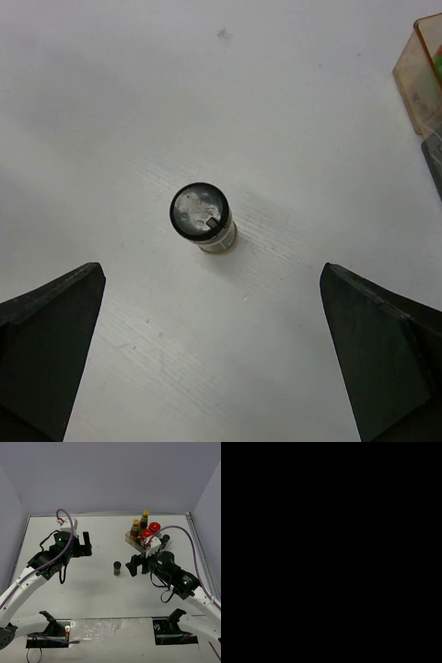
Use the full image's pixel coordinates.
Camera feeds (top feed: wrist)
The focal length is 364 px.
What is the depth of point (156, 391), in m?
0.32
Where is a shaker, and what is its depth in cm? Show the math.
Location: (202, 216)
Edge pixels: (175, 229), (230, 209)
Size in the image = √((230 − 175)² + (229 − 209)²) = 59 px
True size ≈ 3.8 cm
Depth = focal length × true size ÷ size in the image = 364 × 3.8 ÷ 59 = 23.4 cm
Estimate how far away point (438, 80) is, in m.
0.28
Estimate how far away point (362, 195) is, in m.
0.33
